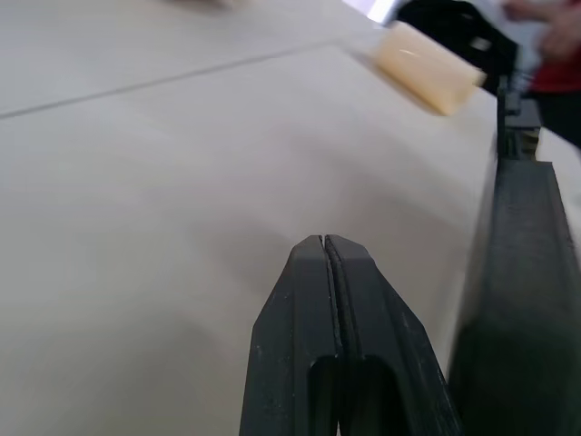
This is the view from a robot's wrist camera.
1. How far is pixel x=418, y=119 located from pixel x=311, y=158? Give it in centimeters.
16.9 cm
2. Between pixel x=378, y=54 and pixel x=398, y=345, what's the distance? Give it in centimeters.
39.9 cm
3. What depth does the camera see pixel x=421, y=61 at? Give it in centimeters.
37.1 cm
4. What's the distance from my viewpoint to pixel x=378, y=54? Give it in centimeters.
39.4 cm
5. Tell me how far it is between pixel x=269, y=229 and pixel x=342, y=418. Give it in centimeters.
9.5 cm
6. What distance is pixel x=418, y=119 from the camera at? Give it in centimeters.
32.3 cm
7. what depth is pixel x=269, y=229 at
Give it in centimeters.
14.9 cm
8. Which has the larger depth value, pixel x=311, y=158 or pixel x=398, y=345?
pixel x=311, y=158
